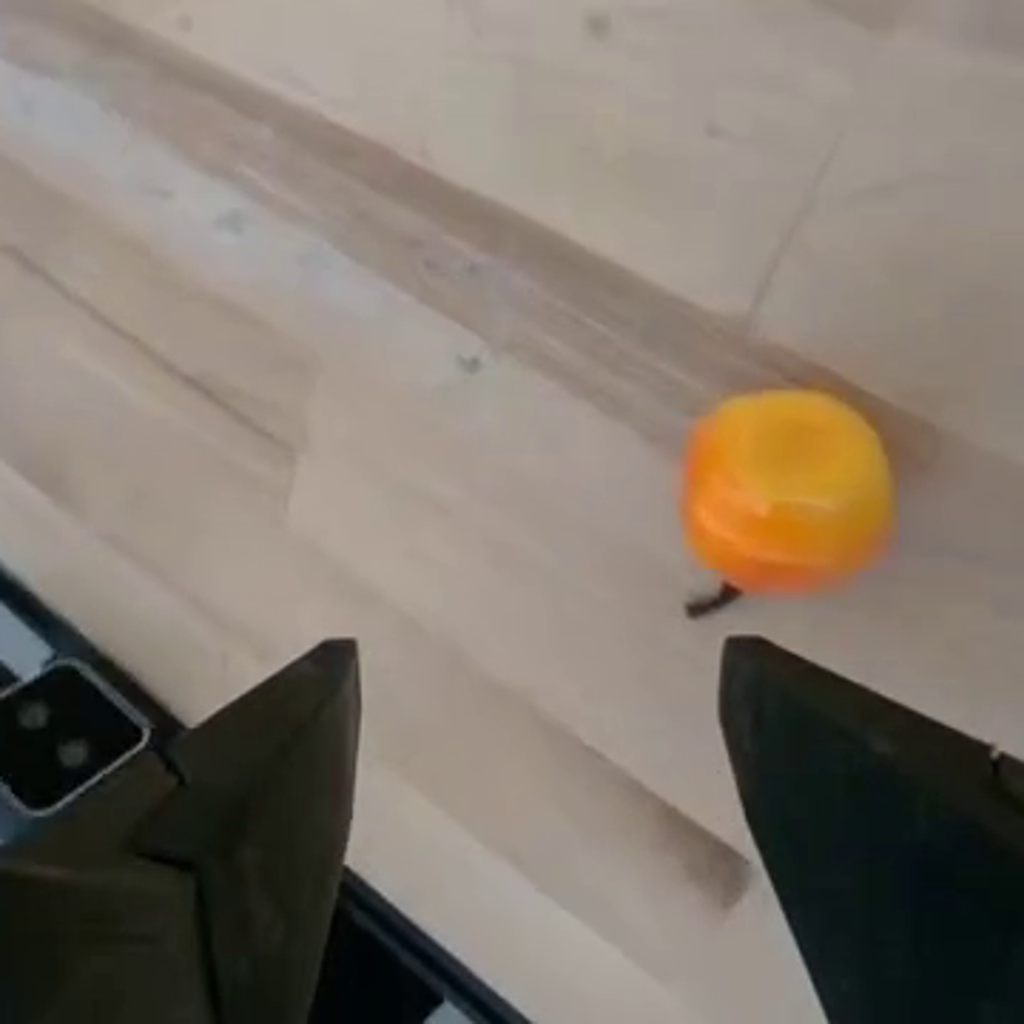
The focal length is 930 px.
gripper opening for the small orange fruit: 1 inch
